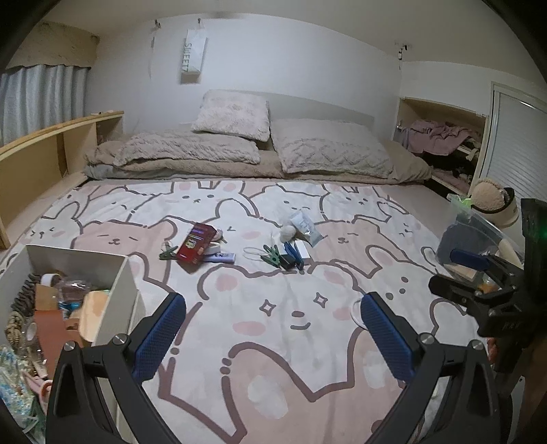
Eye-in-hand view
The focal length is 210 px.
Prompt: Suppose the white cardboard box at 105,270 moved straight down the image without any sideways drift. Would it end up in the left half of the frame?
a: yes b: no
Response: a

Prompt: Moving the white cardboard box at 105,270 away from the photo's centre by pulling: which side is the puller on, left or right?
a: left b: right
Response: a

